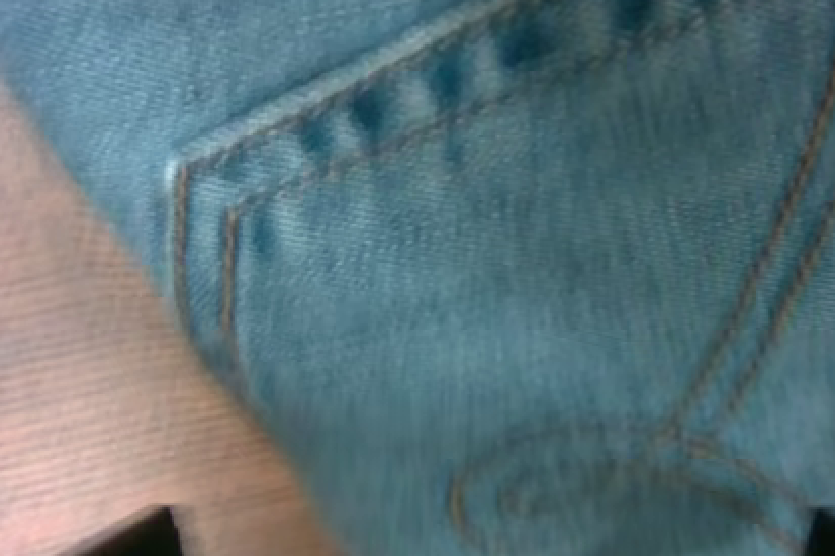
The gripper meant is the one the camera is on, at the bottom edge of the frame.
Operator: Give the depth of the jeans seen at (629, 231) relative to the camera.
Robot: 13.5 cm
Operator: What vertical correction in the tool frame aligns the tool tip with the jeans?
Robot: 2.7 cm up
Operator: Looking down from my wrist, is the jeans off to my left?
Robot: no
